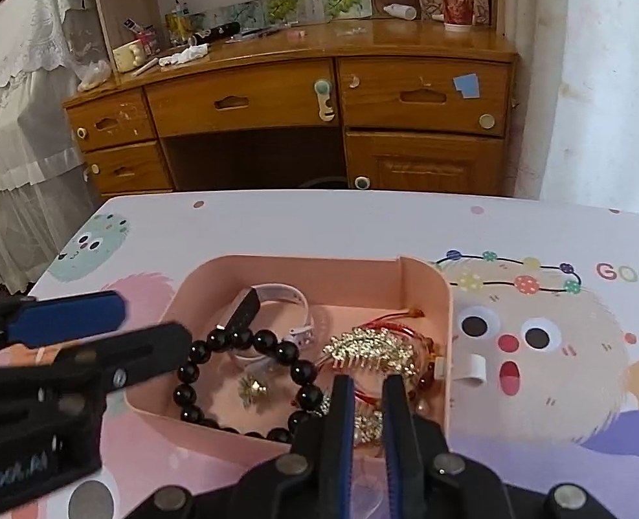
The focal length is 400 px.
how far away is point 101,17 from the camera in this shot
38.6 in

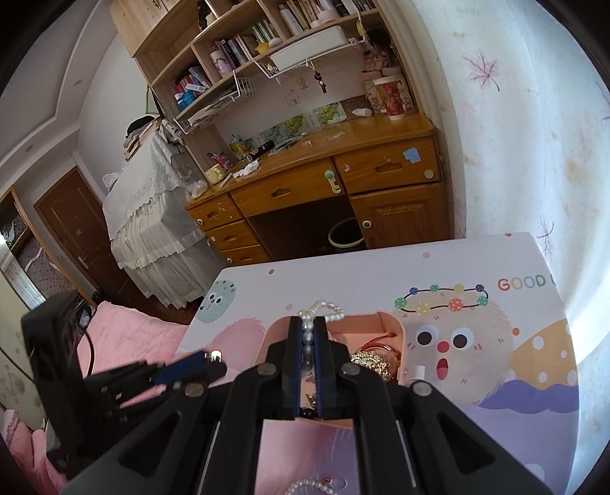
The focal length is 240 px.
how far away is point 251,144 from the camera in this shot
51.3 in

